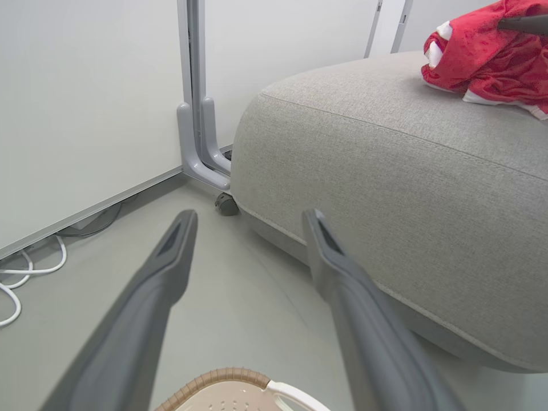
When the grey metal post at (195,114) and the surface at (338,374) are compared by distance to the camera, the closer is the surface at (338,374).
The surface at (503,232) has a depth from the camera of 29.4 cm.
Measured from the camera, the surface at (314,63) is 104.3 cm away.
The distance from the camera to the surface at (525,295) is 30.1 cm.
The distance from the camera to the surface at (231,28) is 66.1 cm.
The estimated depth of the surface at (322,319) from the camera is 50.5 cm.
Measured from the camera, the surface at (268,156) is 44.7 cm away.
